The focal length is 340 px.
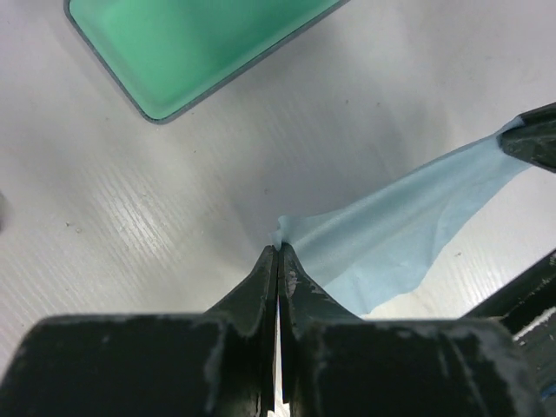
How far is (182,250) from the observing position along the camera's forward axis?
0.19 m

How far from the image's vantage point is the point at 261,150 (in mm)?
191

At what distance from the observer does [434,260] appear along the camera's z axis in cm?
22.6

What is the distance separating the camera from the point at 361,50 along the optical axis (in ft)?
0.64

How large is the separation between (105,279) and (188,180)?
0.229 feet

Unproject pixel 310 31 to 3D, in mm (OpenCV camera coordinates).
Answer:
(15, -98, 188)

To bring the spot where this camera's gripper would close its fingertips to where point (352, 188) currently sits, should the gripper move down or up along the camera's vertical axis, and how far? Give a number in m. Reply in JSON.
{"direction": "up", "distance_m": 0.031}

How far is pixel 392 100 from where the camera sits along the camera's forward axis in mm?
205

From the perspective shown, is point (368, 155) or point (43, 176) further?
point (368, 155)

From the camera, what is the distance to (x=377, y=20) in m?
0.20

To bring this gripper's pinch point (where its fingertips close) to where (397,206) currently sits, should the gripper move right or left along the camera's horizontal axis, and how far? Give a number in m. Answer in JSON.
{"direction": "right", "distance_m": 0.054}

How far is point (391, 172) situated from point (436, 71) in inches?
2.69

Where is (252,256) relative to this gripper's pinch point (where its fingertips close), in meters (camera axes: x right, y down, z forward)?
(-0.016, 0.009, 0.049)

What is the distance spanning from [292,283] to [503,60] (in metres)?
0.22

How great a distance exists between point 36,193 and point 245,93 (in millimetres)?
118

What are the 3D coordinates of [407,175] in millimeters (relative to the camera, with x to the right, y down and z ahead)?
(56, -14, 153)

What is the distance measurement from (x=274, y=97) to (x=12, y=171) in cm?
13.8

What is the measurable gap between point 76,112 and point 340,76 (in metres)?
0.14

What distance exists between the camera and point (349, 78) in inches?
7.74

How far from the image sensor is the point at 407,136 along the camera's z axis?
0.690 feet

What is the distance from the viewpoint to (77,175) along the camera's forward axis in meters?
0.17

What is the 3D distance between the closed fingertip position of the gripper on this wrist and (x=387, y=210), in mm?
53

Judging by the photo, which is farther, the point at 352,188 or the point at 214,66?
the point at 352,188

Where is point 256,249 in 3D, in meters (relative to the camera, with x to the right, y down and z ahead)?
(-0.016, 0.025, 0.199)

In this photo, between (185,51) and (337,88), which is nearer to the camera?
(185,51)
